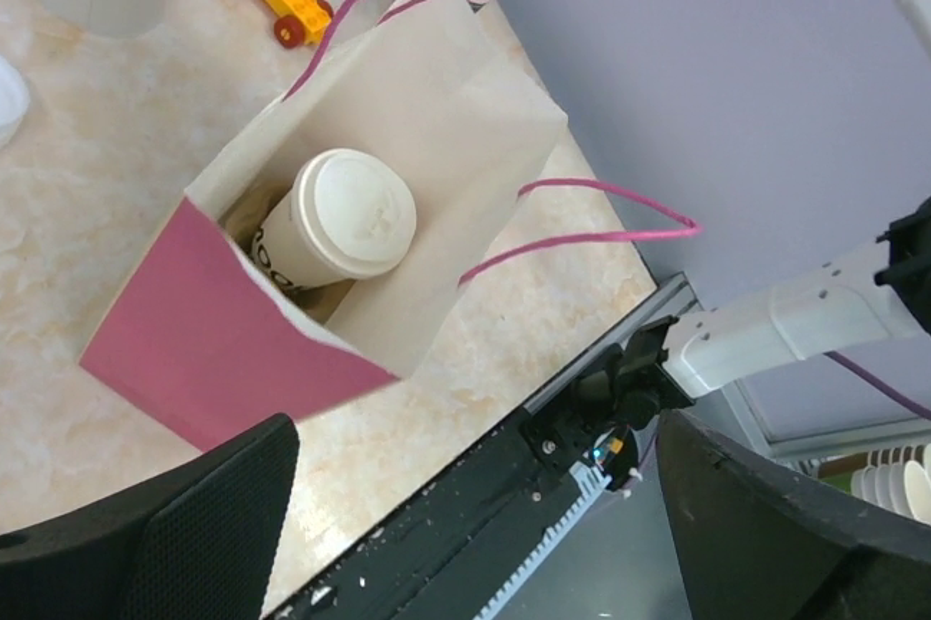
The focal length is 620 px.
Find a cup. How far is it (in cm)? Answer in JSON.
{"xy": [337, 233], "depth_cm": 40.2}
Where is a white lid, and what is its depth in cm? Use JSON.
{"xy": [353, 200], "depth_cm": 41.3}
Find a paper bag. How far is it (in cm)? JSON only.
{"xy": [205, 348], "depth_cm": 29.5}
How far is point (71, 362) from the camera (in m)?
0.414
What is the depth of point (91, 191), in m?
0.451
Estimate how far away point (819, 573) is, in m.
0.078
